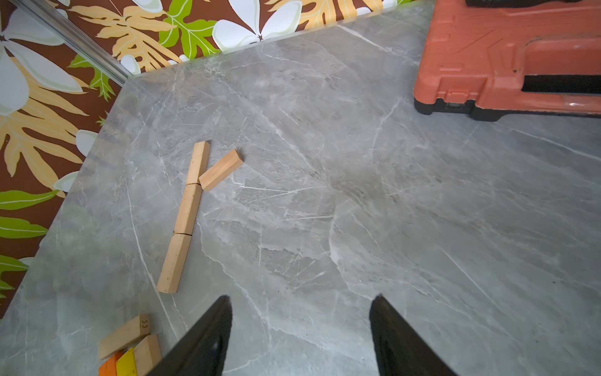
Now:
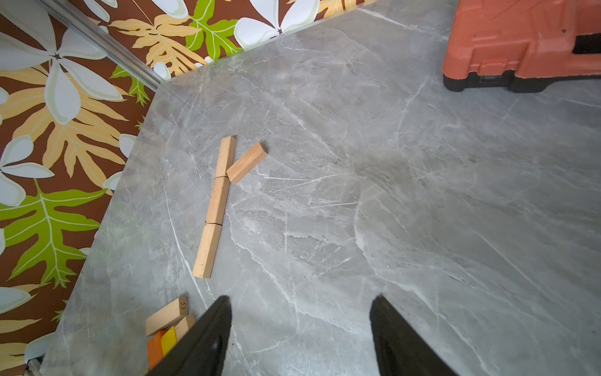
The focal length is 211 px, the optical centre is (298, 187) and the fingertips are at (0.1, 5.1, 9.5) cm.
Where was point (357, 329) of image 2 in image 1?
[330, 345]
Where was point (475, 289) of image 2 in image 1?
[439, 303]
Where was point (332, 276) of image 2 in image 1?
[306, 290]
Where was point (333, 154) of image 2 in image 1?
[310, 166]
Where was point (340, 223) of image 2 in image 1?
[315, 236]
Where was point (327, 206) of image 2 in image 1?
[303, 219]
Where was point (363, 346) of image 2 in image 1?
[335, 362]
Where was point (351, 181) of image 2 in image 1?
[327, 194]
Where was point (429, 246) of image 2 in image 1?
[399, 260]
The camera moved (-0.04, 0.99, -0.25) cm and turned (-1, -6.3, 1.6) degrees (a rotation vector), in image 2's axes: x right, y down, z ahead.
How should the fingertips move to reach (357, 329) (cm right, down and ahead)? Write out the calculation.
In image 1: (330, 345)
Lens distortion: small, but non-square pixels can throw off triangulation
Depth by eye ~ 21.6 cm
Right of the camera ~ 6.0 cm
Down from the camera ~ 13.6 cm
From the fingertips = (right, down, depth) - fingertips = (6.0, 13.6, 21.6) - (0.1, 5.1, 9.5) = (5.9, 8.5, 12.1) cm
Between the fingers? no
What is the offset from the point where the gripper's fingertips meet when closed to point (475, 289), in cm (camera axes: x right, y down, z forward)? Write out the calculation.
In image 1: (439, 303)
Lens distortion: small, but non-square pixels can throw off triangulation
Depth by eye ~ 18.7 cm
Right of the camera ~ 15.7 cm
Down from the camera ~ 8.5 cm
From the fingertips = (right, down, depth) - fingertips = (15.7, 8.5, 18.7) - (0.1, 5.1, 9.5) = (15.6, 3.4, 9.2) cm
Between the fingers? no
